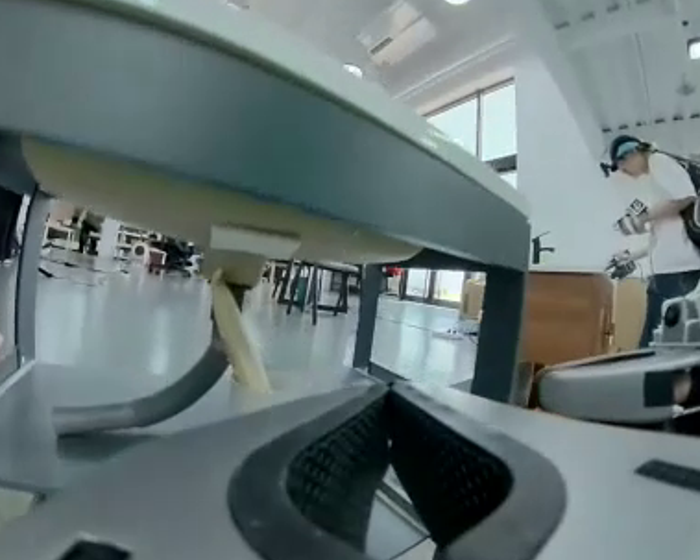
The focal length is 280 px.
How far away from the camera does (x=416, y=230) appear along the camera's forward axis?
0.225 metres

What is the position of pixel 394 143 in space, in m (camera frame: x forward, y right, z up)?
(0.203, 0.034, 0.109)

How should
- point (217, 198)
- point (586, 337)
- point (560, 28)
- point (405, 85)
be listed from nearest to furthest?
1. point (217, 198)
2. point (586, 337)
3. point (560, 28)
4. point (405, 85)

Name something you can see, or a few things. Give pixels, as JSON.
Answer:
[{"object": "grey drain pipe", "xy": [150, 398]}]

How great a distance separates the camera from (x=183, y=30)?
11.1cm

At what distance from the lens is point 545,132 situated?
3187 mm

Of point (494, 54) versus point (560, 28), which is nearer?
point (560, 28)

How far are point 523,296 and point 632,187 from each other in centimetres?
390.7

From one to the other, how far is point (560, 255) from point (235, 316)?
3.994 m

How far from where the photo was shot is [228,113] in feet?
0.453

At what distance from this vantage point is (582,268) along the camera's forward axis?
2.564 ft

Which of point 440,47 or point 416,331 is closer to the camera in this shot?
point 416,331

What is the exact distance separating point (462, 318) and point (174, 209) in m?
3.654

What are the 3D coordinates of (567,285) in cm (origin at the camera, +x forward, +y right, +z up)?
(82.4, 77.7, -3.7)

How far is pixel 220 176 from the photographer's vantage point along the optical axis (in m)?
0.142

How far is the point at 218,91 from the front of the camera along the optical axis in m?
0.133

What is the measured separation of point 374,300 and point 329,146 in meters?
0.499

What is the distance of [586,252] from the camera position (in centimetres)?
276.4
